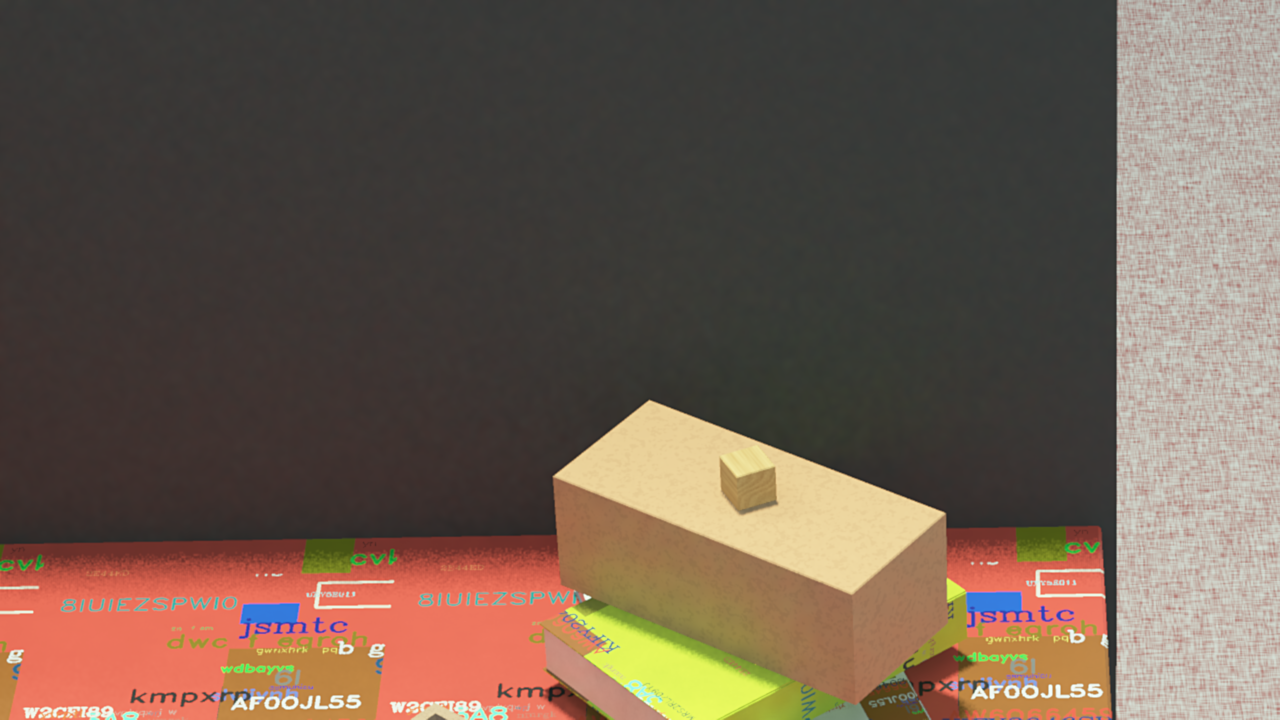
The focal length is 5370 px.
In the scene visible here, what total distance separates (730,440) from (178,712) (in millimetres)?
378

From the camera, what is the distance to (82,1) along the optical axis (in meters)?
3.224

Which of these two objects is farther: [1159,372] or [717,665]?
[1159,372]

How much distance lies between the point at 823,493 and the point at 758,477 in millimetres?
45

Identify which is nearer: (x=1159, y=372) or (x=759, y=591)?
(x=759, y=591)

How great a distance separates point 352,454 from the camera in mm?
3401

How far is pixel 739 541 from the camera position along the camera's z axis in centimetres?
318.8

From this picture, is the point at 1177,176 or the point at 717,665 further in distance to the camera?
the point at 1177,176

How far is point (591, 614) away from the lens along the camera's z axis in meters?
3.274

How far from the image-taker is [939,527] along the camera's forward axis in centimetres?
320.2

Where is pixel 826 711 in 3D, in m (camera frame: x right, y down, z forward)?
(0.113, 0.212, 3.240)

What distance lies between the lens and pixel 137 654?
3346 millimetres

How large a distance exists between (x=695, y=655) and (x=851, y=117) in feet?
1.111

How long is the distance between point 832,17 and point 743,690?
0.406m

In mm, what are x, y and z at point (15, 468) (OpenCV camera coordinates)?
(-398, 69, 3417)

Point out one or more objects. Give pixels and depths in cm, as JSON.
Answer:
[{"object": "box", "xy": [757, 570], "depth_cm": 318.0}]

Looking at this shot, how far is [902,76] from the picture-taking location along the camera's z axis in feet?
10.599

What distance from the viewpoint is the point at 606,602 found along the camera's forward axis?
328.1 cm
